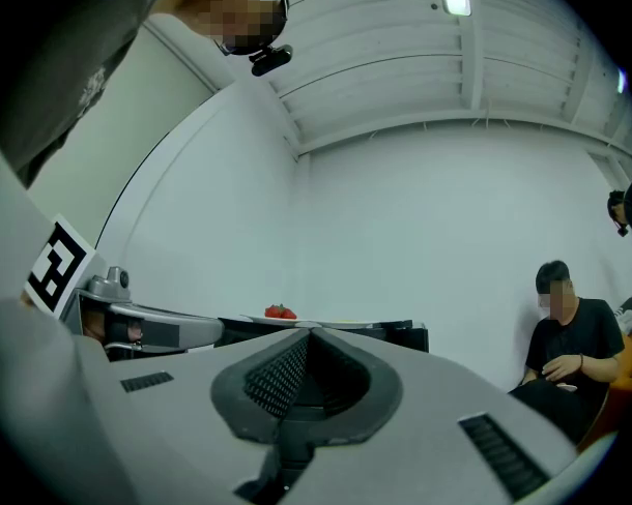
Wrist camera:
Could you estimate how far point (188, 146) is from the camera? Answer in inches. Format: JSON
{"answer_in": 20.8}

Could you tell me how far apart point (331, 187) and the strawberries at pixel (280, 314) really are? Answer in inches. Format: JSON
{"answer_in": 48.3}

From where this photo was taken, how far away is point (207, 259)? Answer in inches. Format: JSON
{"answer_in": 24.4}

